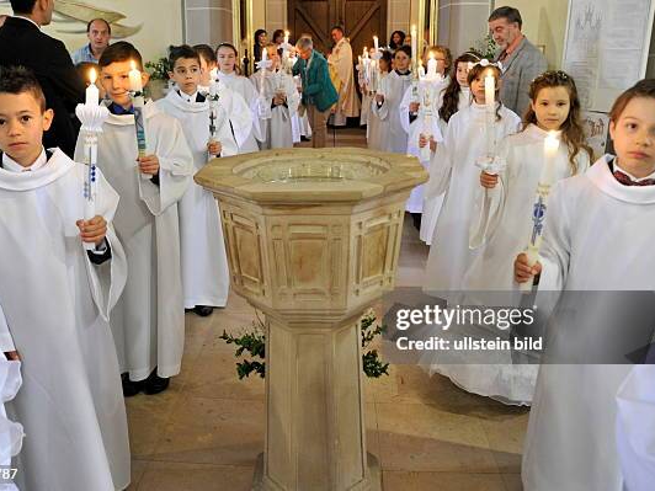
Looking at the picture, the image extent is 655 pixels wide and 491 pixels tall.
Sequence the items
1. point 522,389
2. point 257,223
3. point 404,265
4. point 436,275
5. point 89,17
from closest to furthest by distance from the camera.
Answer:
point 257,223, point 522,389, point 436,275, point 404,265, point 89,17

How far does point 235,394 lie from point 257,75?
681cm

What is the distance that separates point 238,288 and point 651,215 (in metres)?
1.43

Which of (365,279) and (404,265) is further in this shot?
(404,265)

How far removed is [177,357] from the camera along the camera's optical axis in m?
3.49

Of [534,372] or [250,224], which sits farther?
[534,372]

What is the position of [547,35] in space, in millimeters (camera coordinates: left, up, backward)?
(-2155, 2066, -6453)

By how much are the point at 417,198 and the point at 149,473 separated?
4866 millimetres

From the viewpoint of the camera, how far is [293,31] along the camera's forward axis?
15986 millimetres

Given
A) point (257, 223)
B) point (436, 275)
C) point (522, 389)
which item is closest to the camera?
point (257, 223)

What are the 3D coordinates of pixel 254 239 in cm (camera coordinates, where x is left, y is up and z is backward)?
(24, 2, -209)

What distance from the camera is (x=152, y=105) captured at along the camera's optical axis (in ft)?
11.3

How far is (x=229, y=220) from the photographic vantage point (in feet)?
7.19

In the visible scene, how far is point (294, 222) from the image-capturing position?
6.49 feet

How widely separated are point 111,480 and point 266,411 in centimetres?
64

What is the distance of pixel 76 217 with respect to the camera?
232 cm

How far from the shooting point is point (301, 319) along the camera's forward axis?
216 cm

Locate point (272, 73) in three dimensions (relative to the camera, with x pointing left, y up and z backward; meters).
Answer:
(0.80, 2.50, -9.45)

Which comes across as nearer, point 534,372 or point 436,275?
point 534,372

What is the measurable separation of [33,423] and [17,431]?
738 millimetres

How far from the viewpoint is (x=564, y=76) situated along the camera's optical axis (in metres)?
3.12

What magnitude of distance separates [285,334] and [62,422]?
2.82ft

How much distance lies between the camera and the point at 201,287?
4.70 metres
